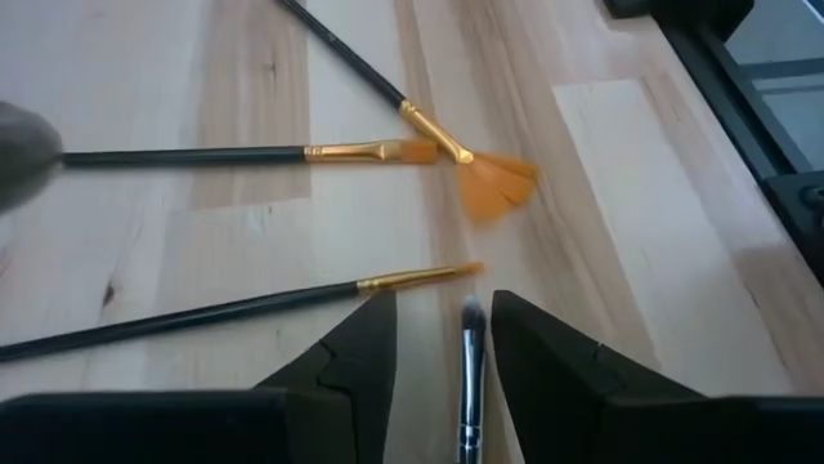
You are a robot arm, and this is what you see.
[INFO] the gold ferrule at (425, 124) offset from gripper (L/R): Left: 0.007 metres
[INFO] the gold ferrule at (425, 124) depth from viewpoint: 0.140 metres
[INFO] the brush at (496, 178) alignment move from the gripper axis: Right: 0.016 metres and up: 0.027 metres
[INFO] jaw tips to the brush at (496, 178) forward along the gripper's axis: 0.034 metres
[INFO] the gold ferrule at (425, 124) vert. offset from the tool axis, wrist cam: Up: 0.043 metres
